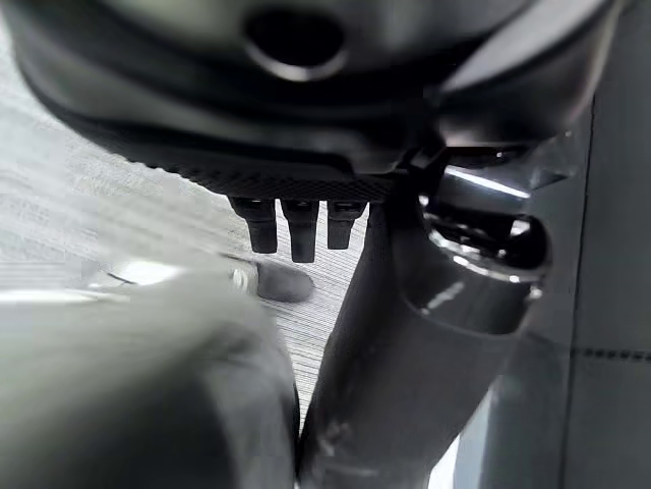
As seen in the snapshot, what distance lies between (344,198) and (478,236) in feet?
0.112

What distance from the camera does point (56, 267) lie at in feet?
1.684

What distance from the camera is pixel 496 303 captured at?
0.195 ft

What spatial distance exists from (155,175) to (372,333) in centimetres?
63.5

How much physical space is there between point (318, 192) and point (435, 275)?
37 millimetres

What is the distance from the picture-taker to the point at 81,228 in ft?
1.740

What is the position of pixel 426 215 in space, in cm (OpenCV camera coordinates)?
(1.8, -0.9, 6.4)

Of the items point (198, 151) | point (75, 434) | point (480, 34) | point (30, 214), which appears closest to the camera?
point (480, 34)

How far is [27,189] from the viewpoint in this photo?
512 millimetres

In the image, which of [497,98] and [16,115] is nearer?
[497,98]

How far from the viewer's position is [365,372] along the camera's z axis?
2.99 inches

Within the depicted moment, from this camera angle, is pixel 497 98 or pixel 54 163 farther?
pixel 54 163

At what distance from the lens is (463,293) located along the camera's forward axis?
60mm

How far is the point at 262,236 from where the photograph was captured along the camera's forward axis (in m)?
0.165

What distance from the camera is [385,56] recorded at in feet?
0.143

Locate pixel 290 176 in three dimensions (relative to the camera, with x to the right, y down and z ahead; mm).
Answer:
(-11, -18, 71)

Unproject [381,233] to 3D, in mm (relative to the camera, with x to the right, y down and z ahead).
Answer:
(10, -5, 70)

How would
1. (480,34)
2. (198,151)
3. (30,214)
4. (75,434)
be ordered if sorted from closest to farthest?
1. (480,34)
2. (198,151)
3. (75,434)
4. (30,214)

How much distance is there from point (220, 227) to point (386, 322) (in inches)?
23.22

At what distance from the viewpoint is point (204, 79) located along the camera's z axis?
0.048 m

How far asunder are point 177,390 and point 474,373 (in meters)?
0.110

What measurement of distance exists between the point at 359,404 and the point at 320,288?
574mm

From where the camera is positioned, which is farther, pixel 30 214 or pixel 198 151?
pixel 30 214
